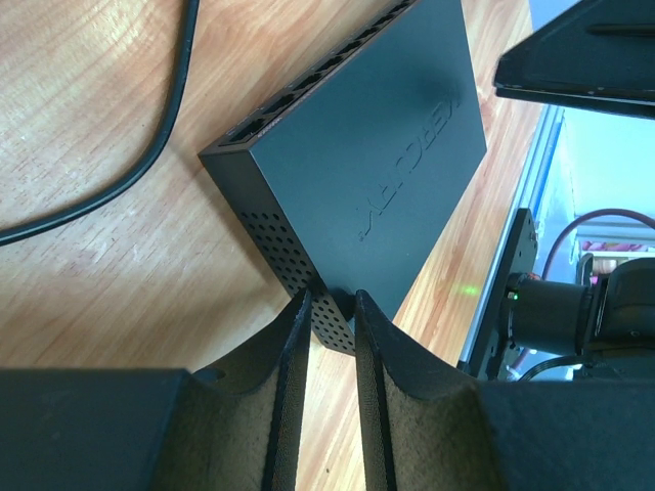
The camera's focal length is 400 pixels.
When you look at this photo, can you tell me which of the two, the point at [160, 221] or the point at [334, 179], is positioned farther away from the camera that took it? point at [334, 179]
Along the viewing direction, how far away is the point at [107, 94] in inches? Just the number. 4.0
What is the distance between the camera and the point at [81, 244] in inches? Just the number. 3.9
Tell me how far it is between the point at [107, 94] and the point at [482, 140]. Give it in inches. Just the number. 8.1
